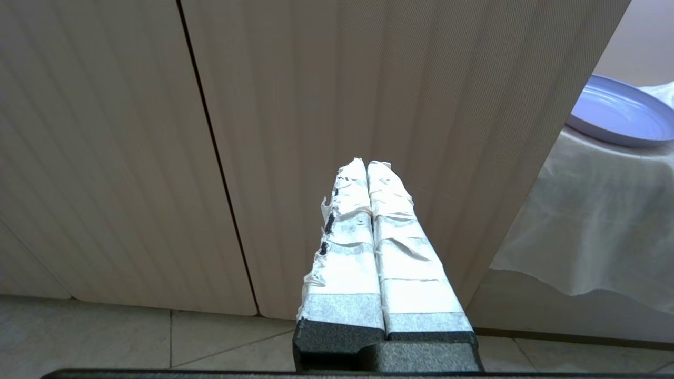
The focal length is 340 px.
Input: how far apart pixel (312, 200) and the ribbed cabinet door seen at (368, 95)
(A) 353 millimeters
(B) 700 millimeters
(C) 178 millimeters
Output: (C)
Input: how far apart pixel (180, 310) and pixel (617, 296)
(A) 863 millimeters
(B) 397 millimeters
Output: (A)
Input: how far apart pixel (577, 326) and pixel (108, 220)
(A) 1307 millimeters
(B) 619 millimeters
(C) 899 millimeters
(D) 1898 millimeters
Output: (C)
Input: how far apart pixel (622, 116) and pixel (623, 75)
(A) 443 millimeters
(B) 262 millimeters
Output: (B)
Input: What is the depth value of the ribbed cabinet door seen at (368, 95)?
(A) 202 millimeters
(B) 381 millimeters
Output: (B)
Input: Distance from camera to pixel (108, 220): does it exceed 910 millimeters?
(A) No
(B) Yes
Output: (A)
